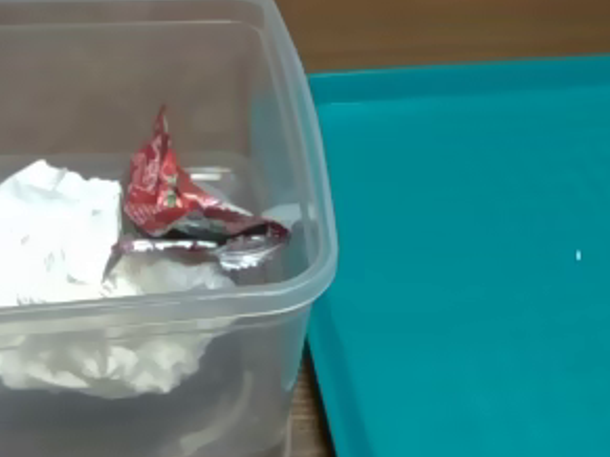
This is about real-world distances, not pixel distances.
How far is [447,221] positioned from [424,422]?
11.5 cm

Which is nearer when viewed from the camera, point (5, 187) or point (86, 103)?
point (5, 187)

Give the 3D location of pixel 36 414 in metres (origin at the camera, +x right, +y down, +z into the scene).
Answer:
(-0.074, 0.051, 0.190)

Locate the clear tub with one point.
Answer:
(254, 24)

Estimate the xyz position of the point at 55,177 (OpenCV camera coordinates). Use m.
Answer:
(-0.105, -0.022, 0.284)

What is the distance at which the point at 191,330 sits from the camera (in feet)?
0.562

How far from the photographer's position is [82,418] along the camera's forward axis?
196 millimetres

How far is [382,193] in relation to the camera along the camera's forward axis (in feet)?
1.161

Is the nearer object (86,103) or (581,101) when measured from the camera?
(86,103)

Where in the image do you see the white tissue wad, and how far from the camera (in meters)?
(26, 252), 0.263 meters

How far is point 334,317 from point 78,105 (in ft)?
0.503

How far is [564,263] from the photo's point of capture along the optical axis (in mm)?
326

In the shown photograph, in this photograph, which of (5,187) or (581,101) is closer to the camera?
(5,187)

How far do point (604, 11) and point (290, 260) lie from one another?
1.492ft

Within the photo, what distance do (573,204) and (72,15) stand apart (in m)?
0.262

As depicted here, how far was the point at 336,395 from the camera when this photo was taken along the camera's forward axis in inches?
10.31

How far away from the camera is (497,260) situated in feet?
1.064

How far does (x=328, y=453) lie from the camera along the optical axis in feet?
0.824

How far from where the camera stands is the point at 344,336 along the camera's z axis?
11.33 inches
